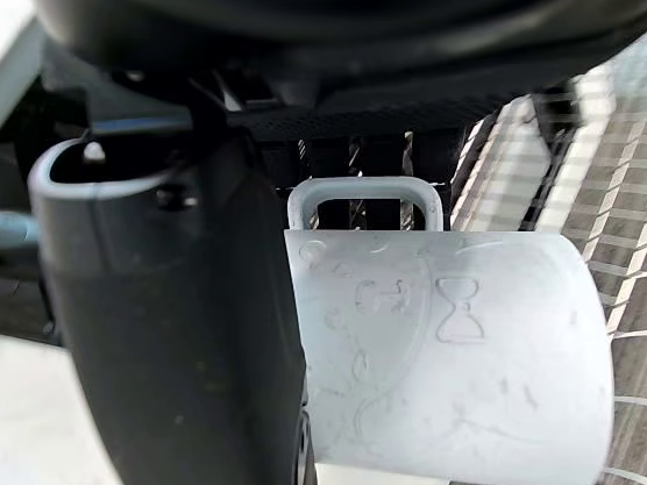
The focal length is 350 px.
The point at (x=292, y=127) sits 9 centimetres from the camera.
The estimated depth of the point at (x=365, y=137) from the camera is 11 centimetres.
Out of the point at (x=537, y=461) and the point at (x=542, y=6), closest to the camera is the point at (x=542, y=6).
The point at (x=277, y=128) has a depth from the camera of 9 centimetres.
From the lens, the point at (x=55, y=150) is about 5 centimetres away.
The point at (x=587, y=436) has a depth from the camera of 7 centimetres.
